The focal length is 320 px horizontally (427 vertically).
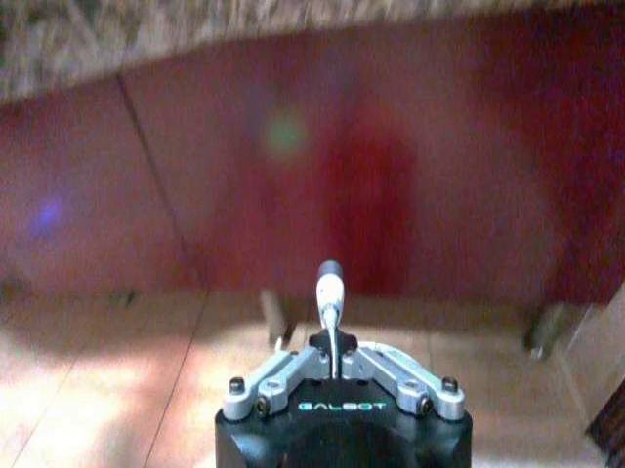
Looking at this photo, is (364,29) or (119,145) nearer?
(364,29)

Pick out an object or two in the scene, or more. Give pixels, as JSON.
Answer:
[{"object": "small white tube", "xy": [329, 288]}]

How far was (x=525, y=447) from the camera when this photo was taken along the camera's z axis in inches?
24.15

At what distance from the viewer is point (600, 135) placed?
416 millimetres

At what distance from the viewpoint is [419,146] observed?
1.490 feet

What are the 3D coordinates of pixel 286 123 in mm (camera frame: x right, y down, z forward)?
(-42, -127, 460)

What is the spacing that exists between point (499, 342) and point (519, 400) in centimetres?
11.0

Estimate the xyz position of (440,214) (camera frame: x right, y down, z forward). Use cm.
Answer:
(20.1, -3.1, 50.9)

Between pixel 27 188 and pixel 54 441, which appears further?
pixel 54 441

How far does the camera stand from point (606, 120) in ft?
1.334

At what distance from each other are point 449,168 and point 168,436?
0.707m

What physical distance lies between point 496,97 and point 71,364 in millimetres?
1067

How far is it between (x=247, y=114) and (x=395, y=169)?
22.7 cm

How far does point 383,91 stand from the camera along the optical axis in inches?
16.55

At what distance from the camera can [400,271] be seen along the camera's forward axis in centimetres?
58.3

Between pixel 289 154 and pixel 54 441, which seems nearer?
pixel 289 154

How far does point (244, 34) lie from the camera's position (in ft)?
1.313

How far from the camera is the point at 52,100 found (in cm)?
48.8
